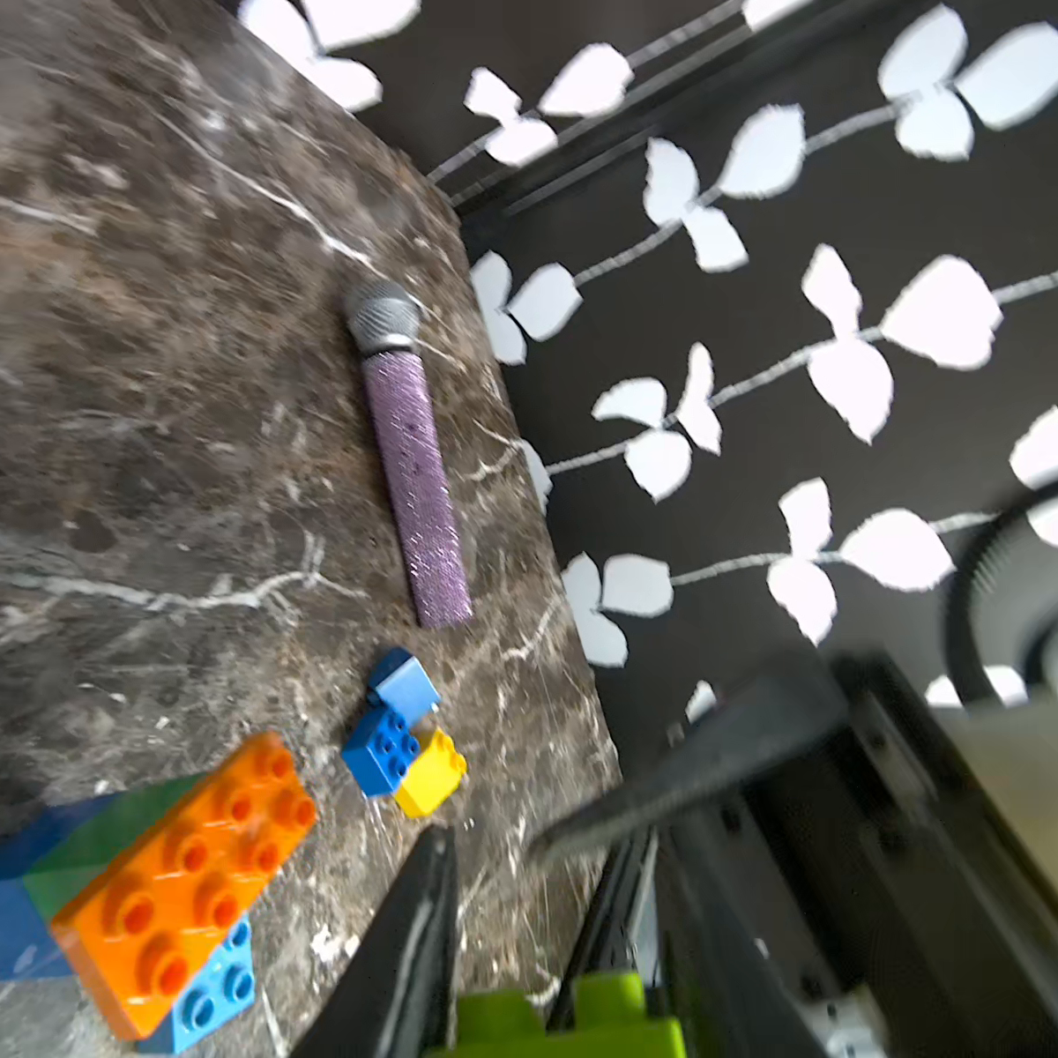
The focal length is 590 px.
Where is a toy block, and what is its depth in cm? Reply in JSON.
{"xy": [144, 927], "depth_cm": 13.4}
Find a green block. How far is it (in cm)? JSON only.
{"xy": [79, 857], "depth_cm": 15.4}
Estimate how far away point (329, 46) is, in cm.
49.8
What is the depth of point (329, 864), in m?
0.294
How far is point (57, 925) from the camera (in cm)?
12.7
